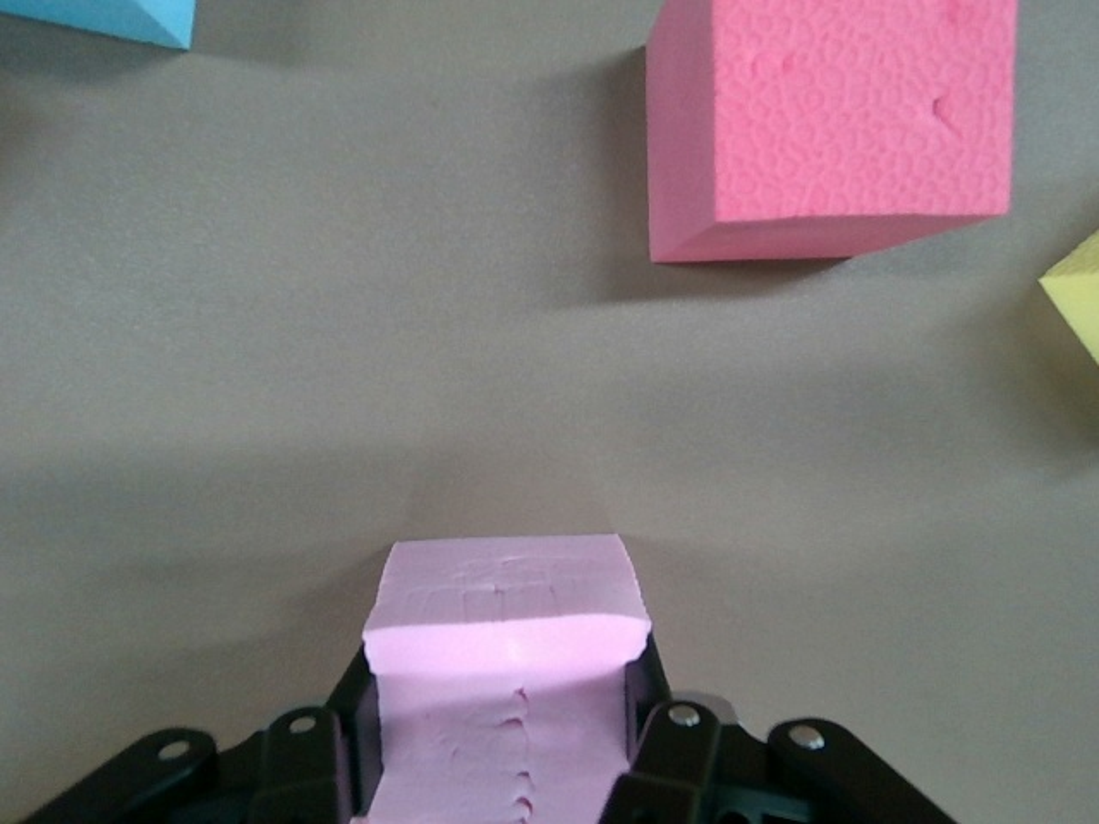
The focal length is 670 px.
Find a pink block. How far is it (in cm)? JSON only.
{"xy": [505, 661], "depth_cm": 13.5}
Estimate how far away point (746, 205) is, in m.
0.12
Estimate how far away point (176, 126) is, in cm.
17.1
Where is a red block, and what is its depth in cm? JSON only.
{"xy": [825, 129], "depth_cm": 12.5}
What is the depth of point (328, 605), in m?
0.19
